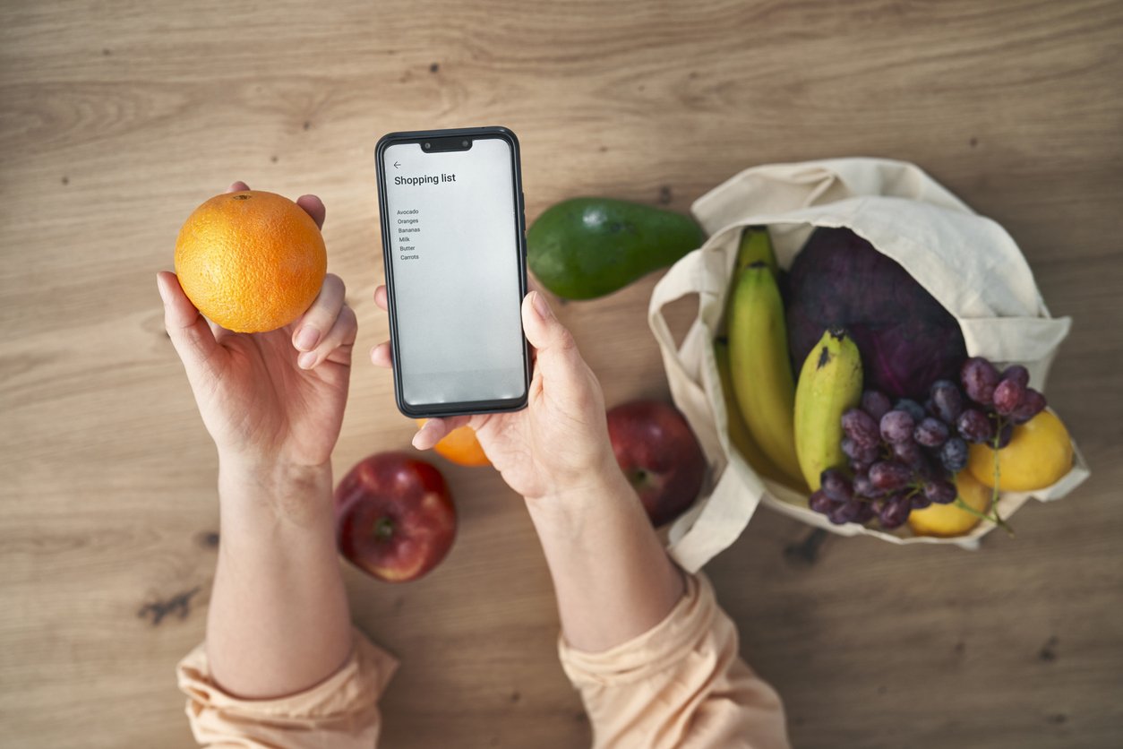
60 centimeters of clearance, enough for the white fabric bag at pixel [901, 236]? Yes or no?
Yes

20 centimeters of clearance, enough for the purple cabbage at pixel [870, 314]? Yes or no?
Yes

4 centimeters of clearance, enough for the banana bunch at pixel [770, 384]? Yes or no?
No

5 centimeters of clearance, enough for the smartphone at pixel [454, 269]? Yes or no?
No

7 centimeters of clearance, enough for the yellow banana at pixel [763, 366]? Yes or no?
Yes

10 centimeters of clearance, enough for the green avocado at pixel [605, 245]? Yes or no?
Yes

